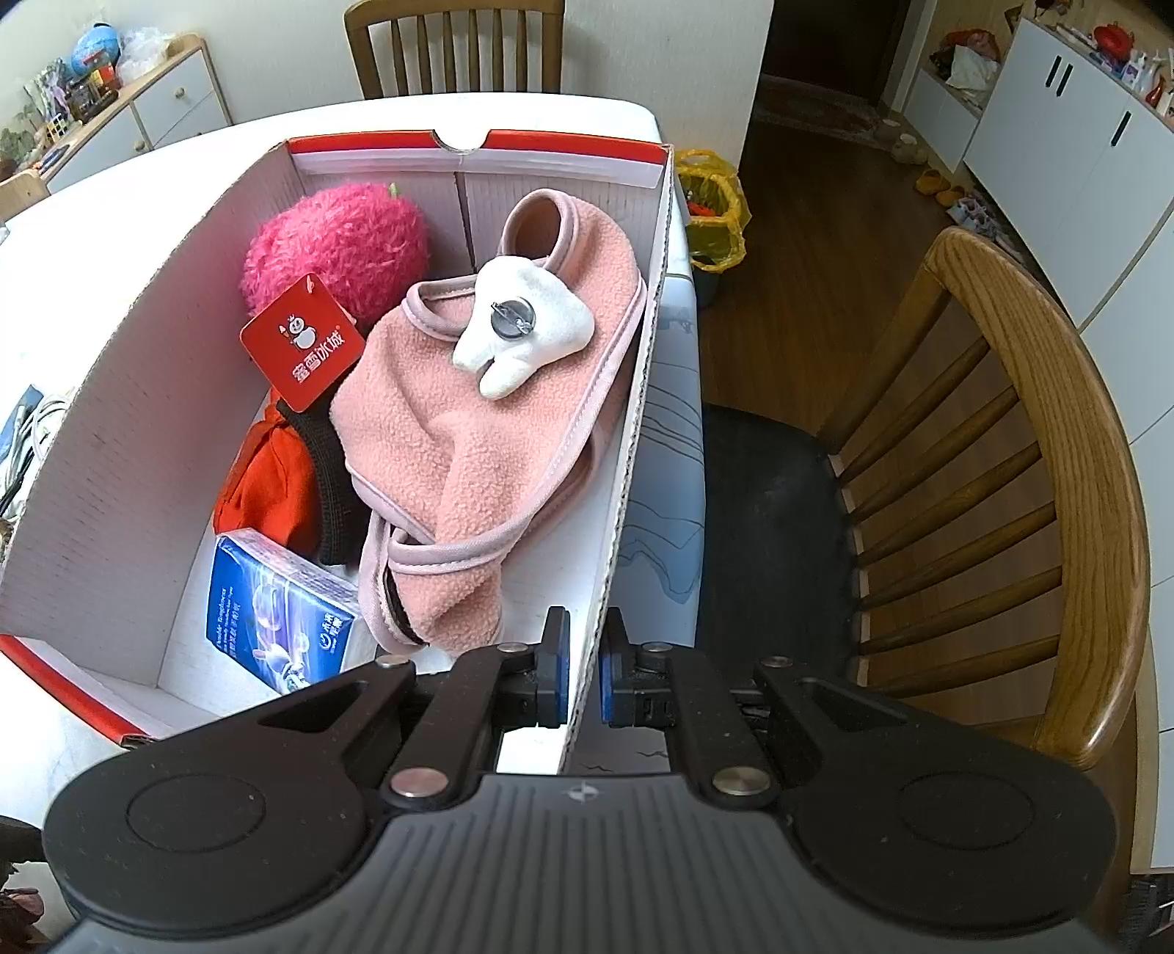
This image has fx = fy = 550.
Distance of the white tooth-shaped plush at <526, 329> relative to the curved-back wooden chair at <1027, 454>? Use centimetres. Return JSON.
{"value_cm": 40.6}

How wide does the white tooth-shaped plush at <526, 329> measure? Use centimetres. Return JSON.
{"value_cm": 5.4}

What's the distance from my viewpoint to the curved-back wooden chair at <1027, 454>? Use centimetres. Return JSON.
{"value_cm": 34.2}

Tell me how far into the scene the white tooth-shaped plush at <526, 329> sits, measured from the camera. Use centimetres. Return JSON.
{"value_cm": 20.7}

